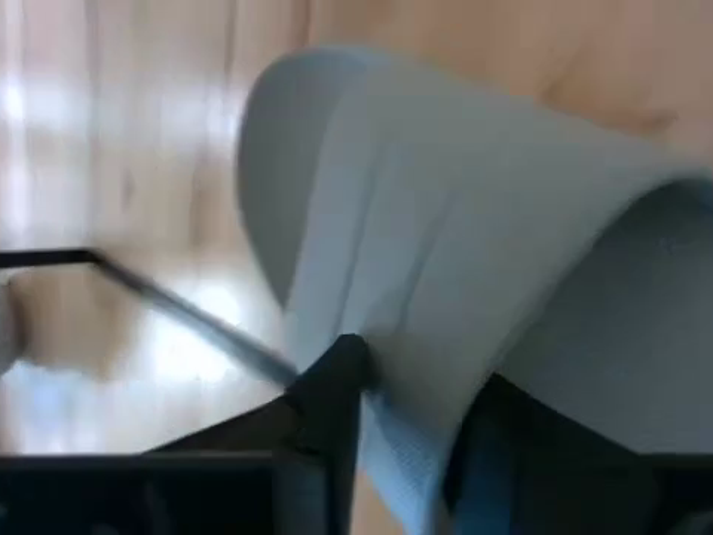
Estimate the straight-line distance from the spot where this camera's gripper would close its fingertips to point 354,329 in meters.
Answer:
0.010

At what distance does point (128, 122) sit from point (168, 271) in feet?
0.324

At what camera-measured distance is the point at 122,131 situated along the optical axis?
11.91 inches

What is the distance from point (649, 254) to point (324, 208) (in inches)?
3.11

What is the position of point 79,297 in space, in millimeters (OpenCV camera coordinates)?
(-203, 22, 345)

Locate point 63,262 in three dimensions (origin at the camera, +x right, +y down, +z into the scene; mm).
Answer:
(-191, -3, 307)

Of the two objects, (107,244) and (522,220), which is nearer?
(522,220)

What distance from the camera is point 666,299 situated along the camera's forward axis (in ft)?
0.369

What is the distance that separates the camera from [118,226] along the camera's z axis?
316 mm

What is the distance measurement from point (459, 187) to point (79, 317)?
342 mm

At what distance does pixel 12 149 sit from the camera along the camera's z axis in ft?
1.300

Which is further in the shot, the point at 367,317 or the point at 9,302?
the point at 9,302

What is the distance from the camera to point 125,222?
310 millimetres

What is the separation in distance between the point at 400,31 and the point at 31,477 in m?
0.165

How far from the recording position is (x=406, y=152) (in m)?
0.105

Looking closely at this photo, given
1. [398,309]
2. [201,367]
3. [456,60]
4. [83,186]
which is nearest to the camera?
[398,309]

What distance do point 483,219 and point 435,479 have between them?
47 mm

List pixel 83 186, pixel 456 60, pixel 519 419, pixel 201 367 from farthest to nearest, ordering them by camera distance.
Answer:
pixel 83 186 → pixel 201 367 → pixel 456 60 → pixel 519 419

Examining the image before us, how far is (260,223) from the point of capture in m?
0.189

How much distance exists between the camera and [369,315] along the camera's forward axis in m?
0.106

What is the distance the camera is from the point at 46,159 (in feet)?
1.175

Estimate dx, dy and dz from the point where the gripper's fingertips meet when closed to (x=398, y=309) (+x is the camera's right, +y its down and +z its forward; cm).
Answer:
(0.1, -1.1, -1.1)

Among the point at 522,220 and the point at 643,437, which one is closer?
the point at 522,220

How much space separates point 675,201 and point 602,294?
2.6 cm

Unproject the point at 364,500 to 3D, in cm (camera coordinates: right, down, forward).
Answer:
(0.3, 9.6, 19.8)

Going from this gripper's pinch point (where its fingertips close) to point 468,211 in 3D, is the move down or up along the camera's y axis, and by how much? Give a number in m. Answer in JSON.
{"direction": "up", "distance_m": 0.030}

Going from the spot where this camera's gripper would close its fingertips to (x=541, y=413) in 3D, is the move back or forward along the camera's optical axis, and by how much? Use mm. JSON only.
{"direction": "back", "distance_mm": 41}
